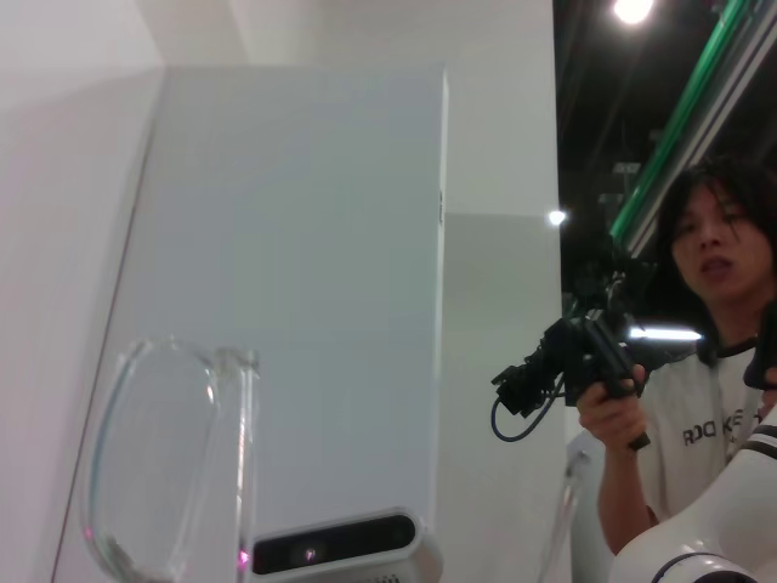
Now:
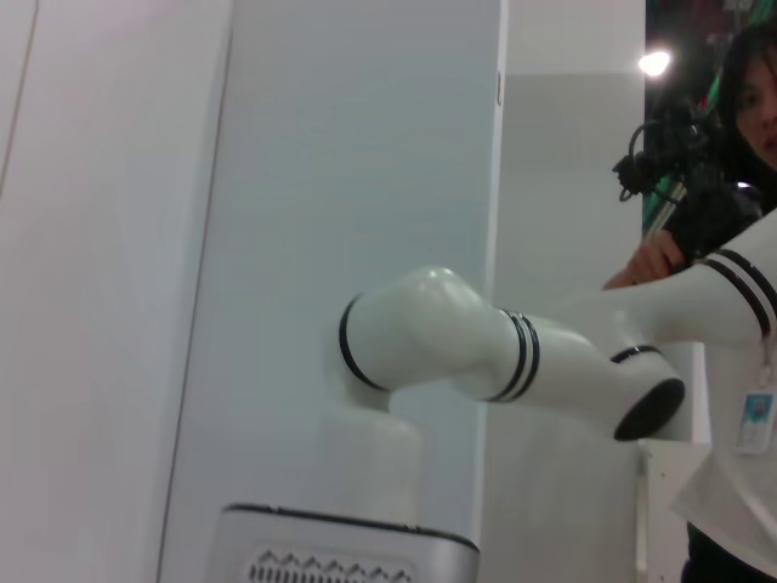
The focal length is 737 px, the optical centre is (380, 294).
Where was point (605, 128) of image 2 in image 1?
[526, 269]
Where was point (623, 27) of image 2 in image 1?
[539, 176]
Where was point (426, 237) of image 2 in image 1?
[369, 362]
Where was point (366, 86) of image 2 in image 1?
[303, 199]
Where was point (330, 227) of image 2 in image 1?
[259, 349]
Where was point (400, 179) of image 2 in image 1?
[339, 297]
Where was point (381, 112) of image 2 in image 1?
[320, 226]
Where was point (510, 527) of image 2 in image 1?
out of view
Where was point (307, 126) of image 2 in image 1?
[237, 238]
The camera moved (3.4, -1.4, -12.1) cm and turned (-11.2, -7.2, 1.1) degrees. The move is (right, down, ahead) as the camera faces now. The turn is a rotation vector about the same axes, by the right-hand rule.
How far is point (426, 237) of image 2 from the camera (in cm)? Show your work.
Same point in image 1: (369, 362)
Lens distortion: small
With the camera's turn undone = (369, 362) rotated by (11.2, 7.2, -1.1) degrees = (462, 217)
Parallax in x = 462 - 426 = 36 px
Pixels from centre = 462 - 380 = 82 px
Depth = (focal length · move right - pixels from centre · move ahead) / parallax = (737 · 3.4 - 82 · (-12.1)) / 36 = (2505.8 - (-992.2)) / 36 = 3498 / 36 = 97.2 cm
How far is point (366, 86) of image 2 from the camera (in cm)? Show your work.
Same point in image 1: (303, 199)
Lens distortion: small
With the camera's turn undone = (303, 199) rotated by (11.2, 7.2, -1.1) degrees = (391, 48)
Parallax in y = 48 - 86 = -38 px
Pixels from centre = 48 - 294 = -246 px
Depth = (focal length · move down - pixels from centre · move ahead) / parallax = (737 · (-1.4) - (-246) · (-12.1)) / (-38) = (-1031.8 - 2976.6) / (-38) = -4008.4 / (-38) = 105.5 cm
